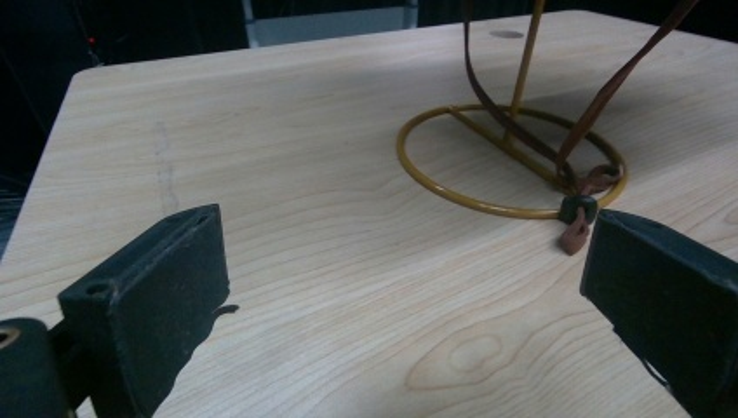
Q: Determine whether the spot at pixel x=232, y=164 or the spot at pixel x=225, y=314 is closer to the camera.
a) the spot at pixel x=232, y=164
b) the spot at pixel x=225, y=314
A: b) the spot at pixel x=225, y=314
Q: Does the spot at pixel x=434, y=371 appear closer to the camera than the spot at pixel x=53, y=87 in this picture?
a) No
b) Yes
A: b) Yes
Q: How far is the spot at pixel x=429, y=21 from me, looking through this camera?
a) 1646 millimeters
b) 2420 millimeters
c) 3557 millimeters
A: b) 2420 millimeters
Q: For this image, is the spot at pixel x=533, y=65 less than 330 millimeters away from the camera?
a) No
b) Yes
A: a) No
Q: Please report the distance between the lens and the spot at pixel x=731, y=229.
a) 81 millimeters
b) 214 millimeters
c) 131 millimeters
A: b) 214 millimeters
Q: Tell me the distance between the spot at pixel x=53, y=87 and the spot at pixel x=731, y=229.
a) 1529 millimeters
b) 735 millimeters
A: a) 1529 millimeters
